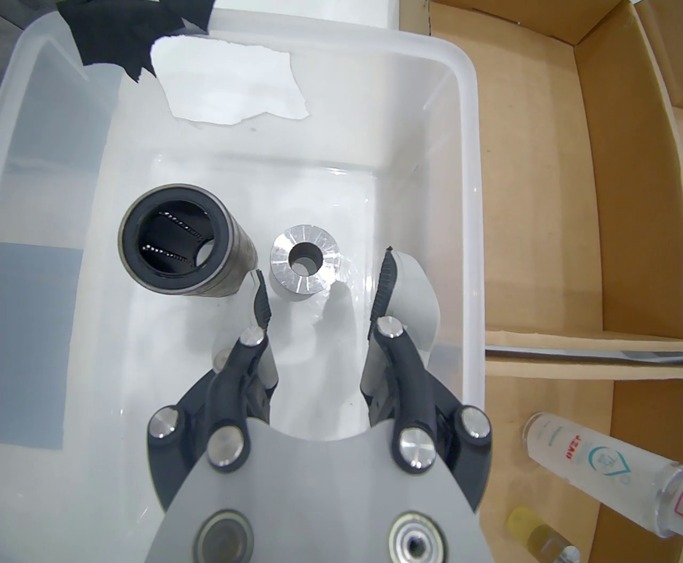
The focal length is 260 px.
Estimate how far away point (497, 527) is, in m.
0.180
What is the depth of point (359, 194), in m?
0.199
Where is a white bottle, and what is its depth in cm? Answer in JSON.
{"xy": [572, 450], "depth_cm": 15.2}
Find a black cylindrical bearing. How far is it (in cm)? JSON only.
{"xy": [181, 243], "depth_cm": 15.3}
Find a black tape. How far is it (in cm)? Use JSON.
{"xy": [117, 32], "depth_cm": 9.8}
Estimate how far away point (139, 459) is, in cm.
16.1
